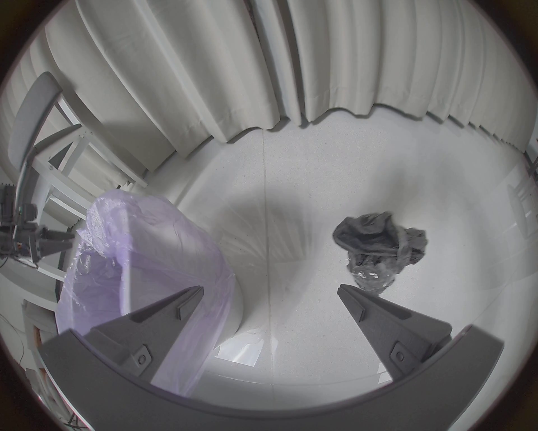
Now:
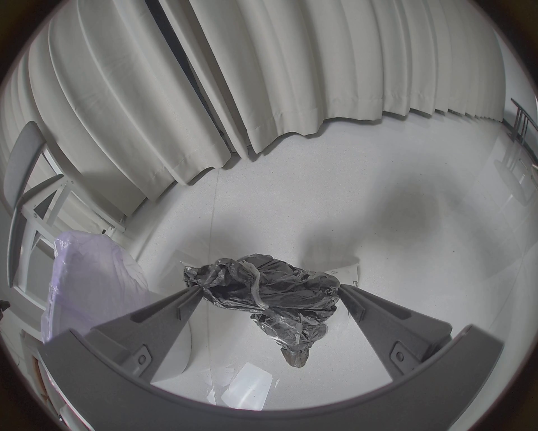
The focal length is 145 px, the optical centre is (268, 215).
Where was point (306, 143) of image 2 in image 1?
[355, 122]
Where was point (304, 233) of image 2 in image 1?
[361, 206]
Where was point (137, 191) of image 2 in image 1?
[166, 145]
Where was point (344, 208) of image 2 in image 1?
[393, 191]
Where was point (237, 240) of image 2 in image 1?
[296, 203]
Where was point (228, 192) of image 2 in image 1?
[279, 155]
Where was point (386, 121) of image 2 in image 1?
[425, 120]
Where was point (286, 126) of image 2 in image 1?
[338, 101]
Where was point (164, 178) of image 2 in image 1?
[198, 134]
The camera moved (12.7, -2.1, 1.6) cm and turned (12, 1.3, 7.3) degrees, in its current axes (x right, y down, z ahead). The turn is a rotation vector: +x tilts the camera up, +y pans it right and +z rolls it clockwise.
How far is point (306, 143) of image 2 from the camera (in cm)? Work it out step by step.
Same point in image 1: (355, 122)
Lens distortion: too large to triangulate
Depth ≈ 45.9 cm
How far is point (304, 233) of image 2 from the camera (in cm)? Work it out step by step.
Same point in image 1: (361, 206)
Lens distortion: too large to triangulate
Depth ≈ 27.3 cm
